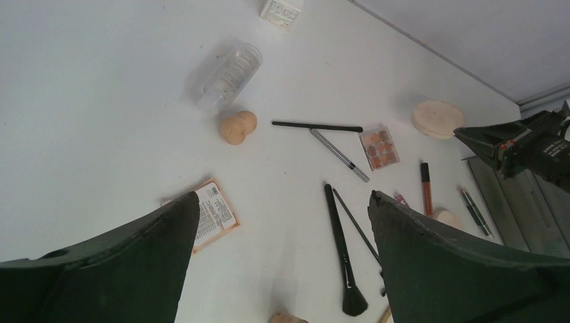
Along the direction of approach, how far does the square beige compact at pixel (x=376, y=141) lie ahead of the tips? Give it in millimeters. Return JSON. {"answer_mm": 276}
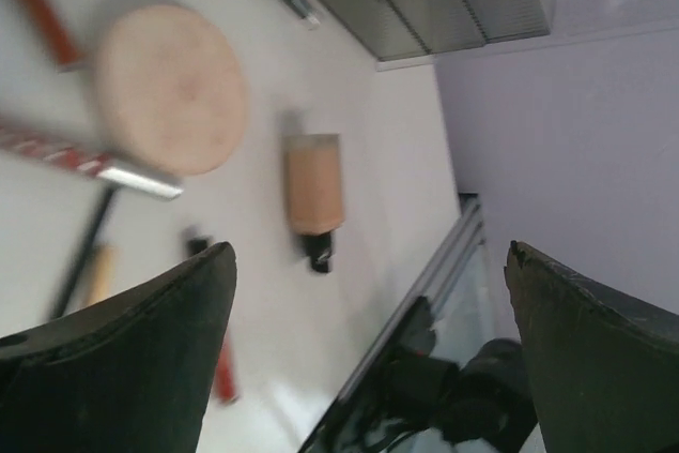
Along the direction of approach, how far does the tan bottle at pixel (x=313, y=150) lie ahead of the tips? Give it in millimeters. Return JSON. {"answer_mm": 144}
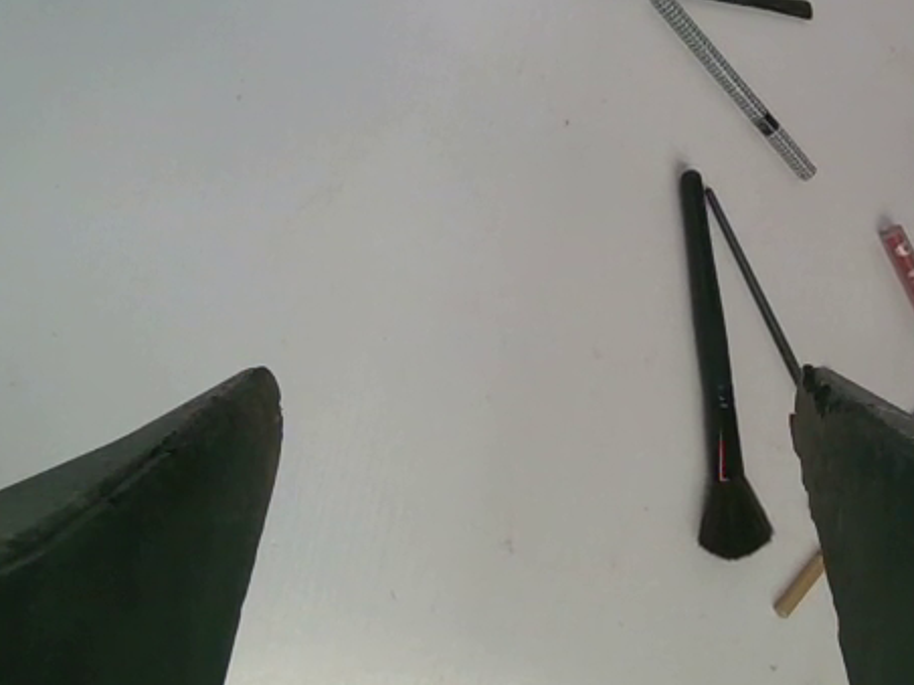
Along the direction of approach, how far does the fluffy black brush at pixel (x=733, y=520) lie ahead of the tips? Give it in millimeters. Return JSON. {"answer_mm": 98}
